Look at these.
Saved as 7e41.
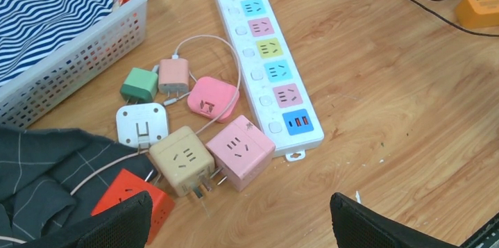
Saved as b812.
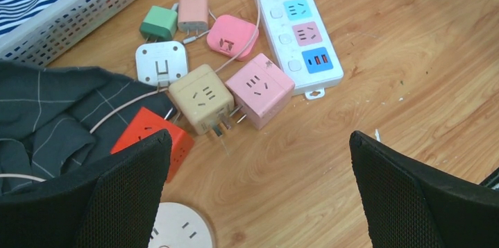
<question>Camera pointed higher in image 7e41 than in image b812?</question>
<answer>yes</answer>
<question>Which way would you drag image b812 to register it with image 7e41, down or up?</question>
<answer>down</answer>
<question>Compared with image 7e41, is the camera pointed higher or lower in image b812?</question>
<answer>lower</answer>
